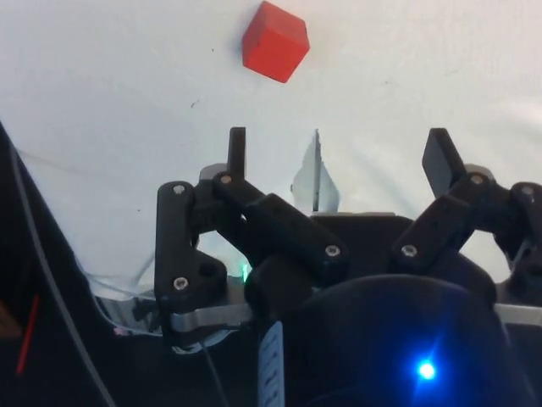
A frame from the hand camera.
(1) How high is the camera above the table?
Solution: 49.4 cm
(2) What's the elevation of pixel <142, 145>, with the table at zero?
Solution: 0.0 cm
